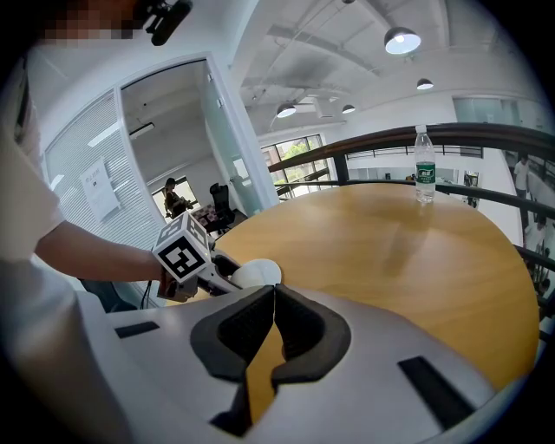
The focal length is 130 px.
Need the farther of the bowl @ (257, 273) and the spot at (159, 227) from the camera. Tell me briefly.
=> Looks like the spot at (159, 227).
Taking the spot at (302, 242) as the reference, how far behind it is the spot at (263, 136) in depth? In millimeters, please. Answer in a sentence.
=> I'd say 3492 millimetres.
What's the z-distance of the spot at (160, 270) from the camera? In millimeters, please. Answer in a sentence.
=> It's about 174 millimetres away.
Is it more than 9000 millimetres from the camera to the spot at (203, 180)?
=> nope
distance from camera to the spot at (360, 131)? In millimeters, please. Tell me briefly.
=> Somewhere near 4590 millimetres.
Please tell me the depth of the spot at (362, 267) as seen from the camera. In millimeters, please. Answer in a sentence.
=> The camera is 216 millimetres from the spot at (362, 267).
